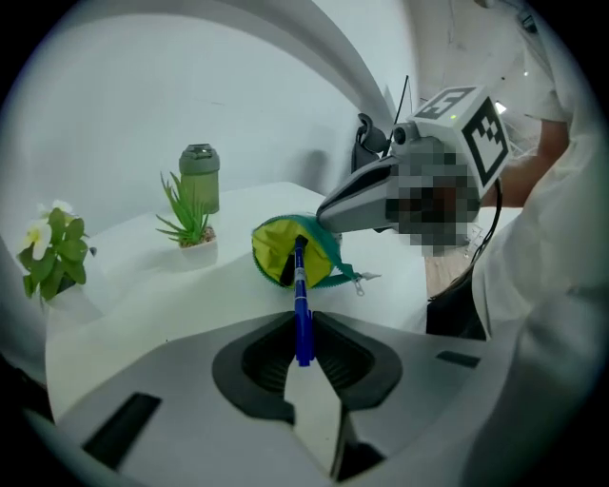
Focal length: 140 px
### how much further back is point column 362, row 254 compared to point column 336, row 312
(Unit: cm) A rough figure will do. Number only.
12

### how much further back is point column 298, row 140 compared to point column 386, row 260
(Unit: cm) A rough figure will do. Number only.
35

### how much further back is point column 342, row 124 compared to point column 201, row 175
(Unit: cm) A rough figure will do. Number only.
56

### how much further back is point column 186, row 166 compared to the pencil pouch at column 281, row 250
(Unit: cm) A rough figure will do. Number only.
5

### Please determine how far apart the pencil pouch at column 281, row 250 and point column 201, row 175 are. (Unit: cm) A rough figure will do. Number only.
24

